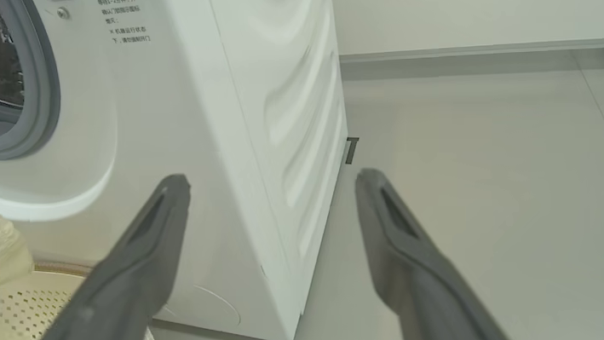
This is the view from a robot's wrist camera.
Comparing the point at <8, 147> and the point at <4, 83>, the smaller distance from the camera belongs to the point at <8, 147>.
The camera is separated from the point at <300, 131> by twenty-one inches.
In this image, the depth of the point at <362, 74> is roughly forty-two inches.
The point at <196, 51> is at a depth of eleven inches.
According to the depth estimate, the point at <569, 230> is twenty-five inches from the camera.
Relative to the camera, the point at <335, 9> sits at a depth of thirty-five inches.
